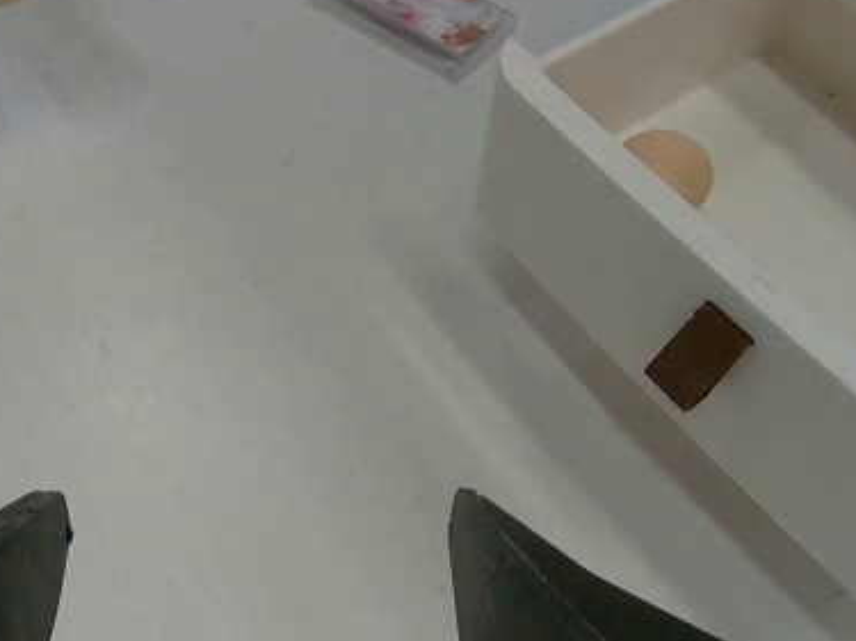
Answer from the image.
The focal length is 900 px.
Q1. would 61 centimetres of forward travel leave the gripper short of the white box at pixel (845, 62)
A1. No

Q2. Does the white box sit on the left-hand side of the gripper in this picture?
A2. No

